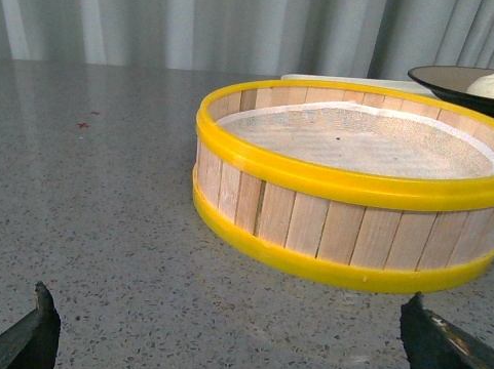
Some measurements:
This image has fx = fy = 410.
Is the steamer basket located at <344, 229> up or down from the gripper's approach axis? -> Shift down.
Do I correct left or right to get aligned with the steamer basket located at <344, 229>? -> I'm going with right.
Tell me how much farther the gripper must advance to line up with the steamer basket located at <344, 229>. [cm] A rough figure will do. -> 11 centimeters forward.
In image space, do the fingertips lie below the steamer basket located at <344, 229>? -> Yes.
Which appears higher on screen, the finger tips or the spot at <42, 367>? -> In the shot, the finger tips appear higher than the spot at <42, 367>.
